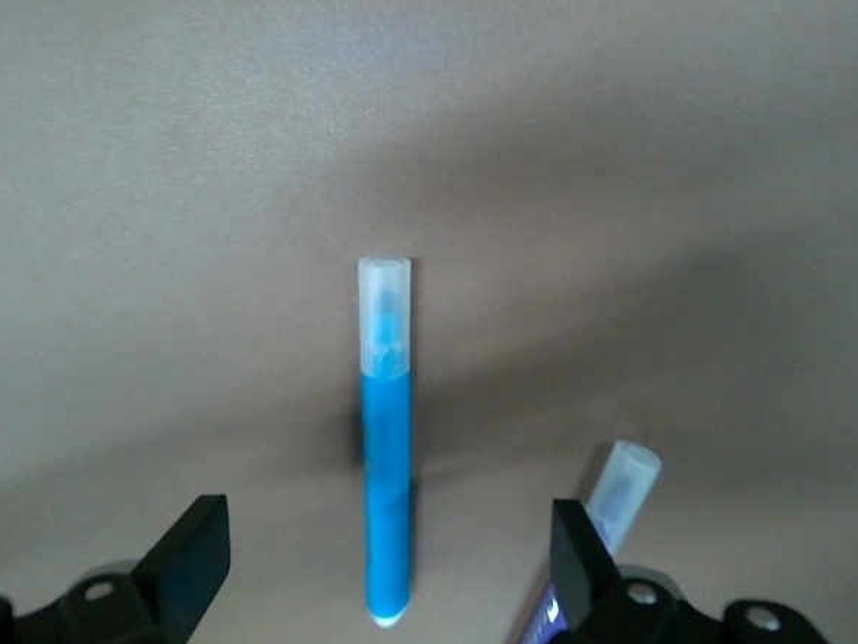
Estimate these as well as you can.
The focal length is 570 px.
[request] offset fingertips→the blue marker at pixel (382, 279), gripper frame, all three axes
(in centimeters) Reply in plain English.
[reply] 0 cm left, 7 cm up and 1 cm forward from the fingertips.
